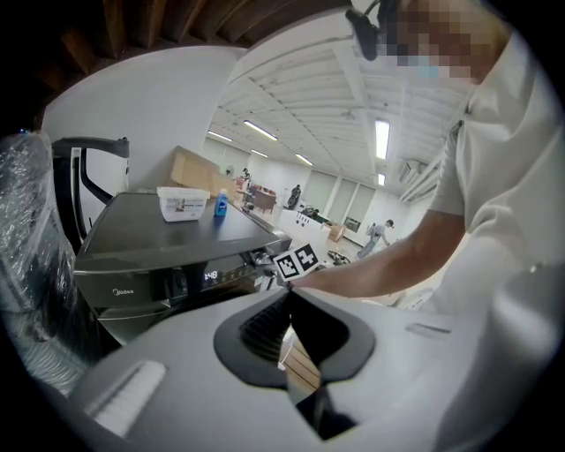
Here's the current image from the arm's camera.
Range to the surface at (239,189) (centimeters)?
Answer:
495.7 centimeters
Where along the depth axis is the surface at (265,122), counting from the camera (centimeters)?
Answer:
325.0 centimeters
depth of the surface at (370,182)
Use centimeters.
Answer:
425.3 centimeters
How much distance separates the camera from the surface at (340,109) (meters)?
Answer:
1.753 meters
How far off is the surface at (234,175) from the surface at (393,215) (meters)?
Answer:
6.174 meters
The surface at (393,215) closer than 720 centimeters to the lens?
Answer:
Yes
